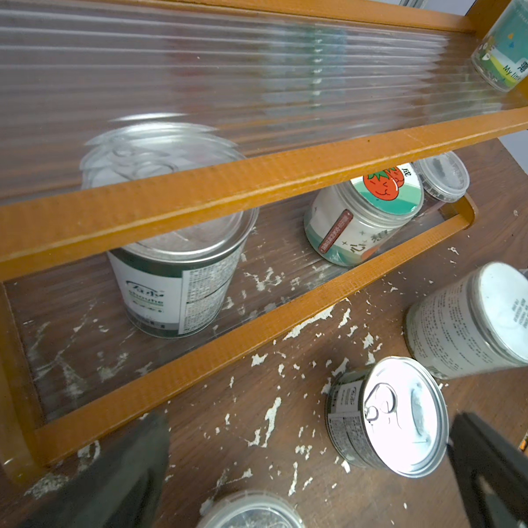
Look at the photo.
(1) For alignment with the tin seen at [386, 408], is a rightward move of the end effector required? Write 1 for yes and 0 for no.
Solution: 1
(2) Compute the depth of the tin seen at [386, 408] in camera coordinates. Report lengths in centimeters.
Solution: Around 21.3 centimetres.
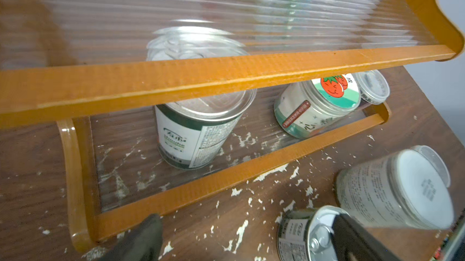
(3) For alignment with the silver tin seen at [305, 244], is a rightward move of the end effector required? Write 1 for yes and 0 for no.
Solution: 1
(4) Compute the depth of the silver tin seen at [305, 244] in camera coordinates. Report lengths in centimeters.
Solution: Around 17.7 centimetres.
